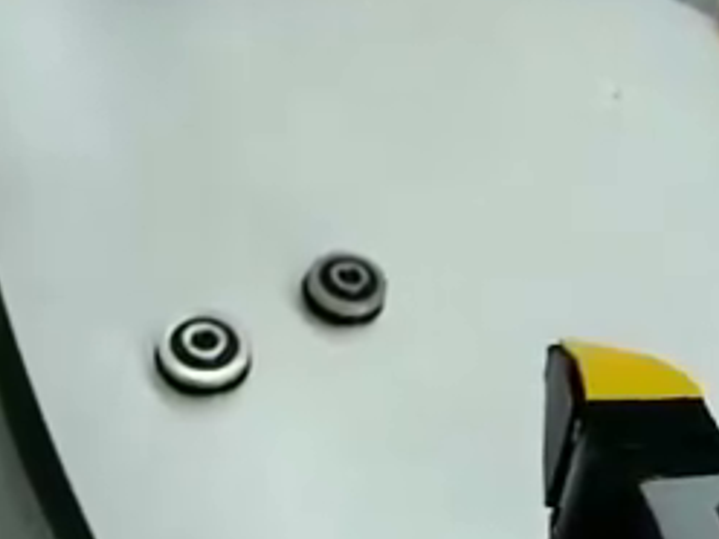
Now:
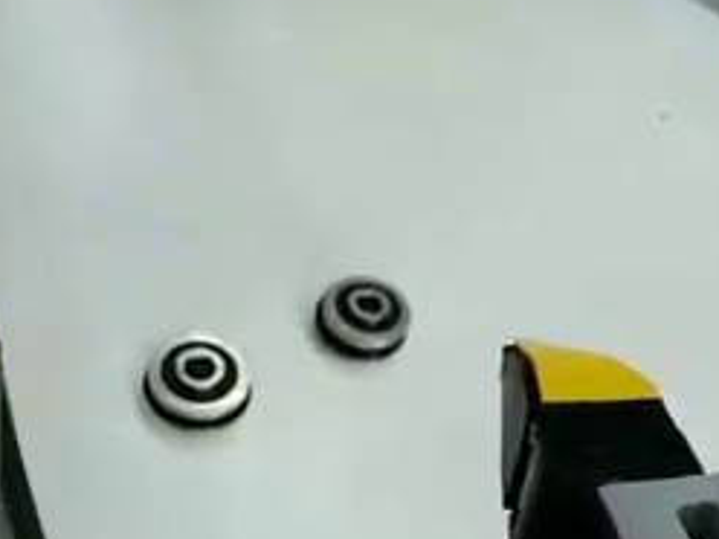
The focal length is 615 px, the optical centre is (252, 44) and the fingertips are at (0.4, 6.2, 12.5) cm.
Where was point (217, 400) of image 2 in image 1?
[220, 368]
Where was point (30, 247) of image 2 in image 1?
[34, 243]
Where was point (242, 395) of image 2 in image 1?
[243, 364]
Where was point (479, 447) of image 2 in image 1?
[470, 412]
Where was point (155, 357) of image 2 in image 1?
[163, 332]
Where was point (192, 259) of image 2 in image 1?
[185, 244]
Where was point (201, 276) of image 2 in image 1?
[194, 259]
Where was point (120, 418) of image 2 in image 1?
[135, 389]
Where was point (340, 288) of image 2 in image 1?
[323, 263]
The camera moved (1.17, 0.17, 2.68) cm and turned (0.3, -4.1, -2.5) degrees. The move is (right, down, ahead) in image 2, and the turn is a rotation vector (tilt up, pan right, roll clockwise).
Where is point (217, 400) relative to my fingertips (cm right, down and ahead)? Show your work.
Same point in image 1: (220, 368)
Lens distortion: significant, but it mostly cancels in the depth
Corrected for the turn = (220, 368) rotated by (-0.3, 4.1, 2.5) degrees = (250, 371)
Parallax in x = 250 − 217 = 33 px
Pixels from centre = 250 − 252 = -2 px
Depth = (focal length × move right − pixels from centre × move ahead) ÷ parallax = (615 × 1.17 − (-2) × 2.68) ÷ 33 = (719.55 − (-5.36)) ÷ 33 = 724.91 ÷ 33 = 22.0 cm
Right of the camera ≈ -1.4 cm
Down from the camera ≈ 14.5 cm
Offset = (right, down, depth) − fingertips = (-1.4, 14.5, 22.0) − (0.4, 6.2, 12.5) = (-1.8, 8.3, 9.5) cm
Between the fingers? no
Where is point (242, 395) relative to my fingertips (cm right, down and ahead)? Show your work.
Same point in image 1: (243, 364)
Lens distortion: significant, but it mostly cancels in the depth
Corrected for the turn = (243, 364) rotated by (-0.3, 4.1, 2.5) degrees = (273, 369)
Parallax in x = 273 − 242 = 31 px
Pixels from centre = 273 − 252 = 21 px
Depth = (focal length × move right − pixels from centre × move ahead) ÷ parallax = (615 × 1.17 − 21 × 2.68) ÷ 31 = (719.55 − 56.28) ÷ 31 = 663.27 ÷ 31 = 21.4 cm
Right of the camera ≈ -0.4 cm
Down from the camera ≈ 13.8 cm
Offset = (right, down, depth) − fingertips = (-0.4, 13.8, 21.4) − (0.4, 6.2, 12.5) = (-0.8, 7.6, 8.9) cm
Between the fingers? no
